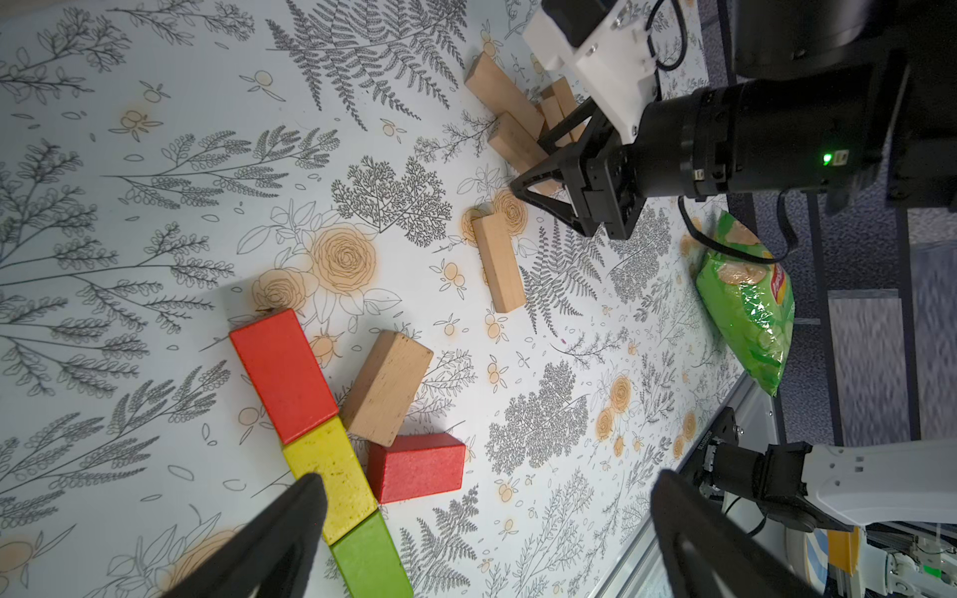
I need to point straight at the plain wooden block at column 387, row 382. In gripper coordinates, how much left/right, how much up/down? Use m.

left: 0.057 metres, then down: 0.045 metres

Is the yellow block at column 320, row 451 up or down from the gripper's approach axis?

down

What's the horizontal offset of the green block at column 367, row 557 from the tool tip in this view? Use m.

left: 0.066 metres

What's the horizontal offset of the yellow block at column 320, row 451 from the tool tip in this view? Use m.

left: 0.086 metres

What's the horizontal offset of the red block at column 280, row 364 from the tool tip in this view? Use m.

left: 0.102 metres

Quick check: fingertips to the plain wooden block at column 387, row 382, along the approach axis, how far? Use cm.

9.5 centimetres

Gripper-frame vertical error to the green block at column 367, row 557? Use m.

down: 0.122 metres

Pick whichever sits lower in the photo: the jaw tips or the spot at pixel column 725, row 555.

the spot at pixel column 725, row 555

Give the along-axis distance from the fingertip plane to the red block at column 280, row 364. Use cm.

7.4 centimetres

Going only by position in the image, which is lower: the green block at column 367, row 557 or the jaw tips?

the green block at column 367, row 557

